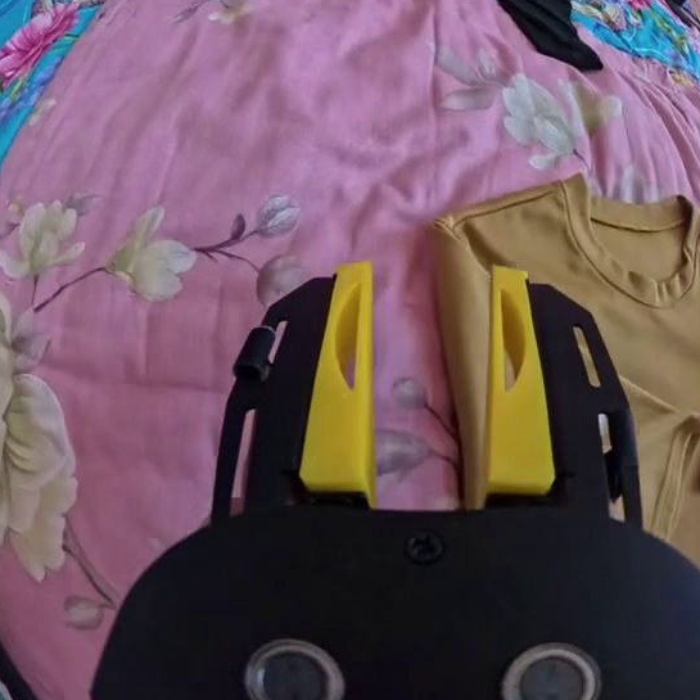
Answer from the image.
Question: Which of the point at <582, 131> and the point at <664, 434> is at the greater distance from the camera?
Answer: the point at <582, 131>

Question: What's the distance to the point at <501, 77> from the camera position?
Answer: 25.7 centimetres

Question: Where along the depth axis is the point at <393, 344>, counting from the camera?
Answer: 22.3 centimetres

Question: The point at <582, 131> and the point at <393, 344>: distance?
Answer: 30.2 centimetres

